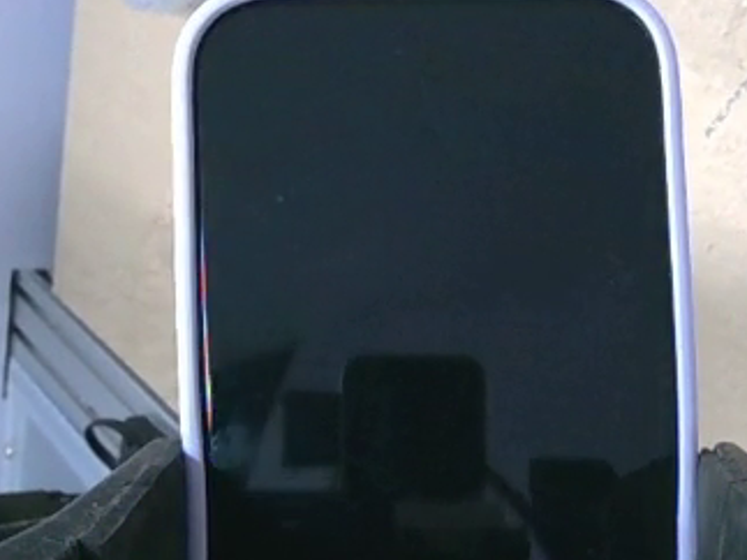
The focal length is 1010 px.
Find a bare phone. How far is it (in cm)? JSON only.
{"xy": [442, 440], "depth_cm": 14.4}
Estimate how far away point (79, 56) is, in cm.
59.0
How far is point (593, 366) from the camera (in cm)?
14.6
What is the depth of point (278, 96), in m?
0.148
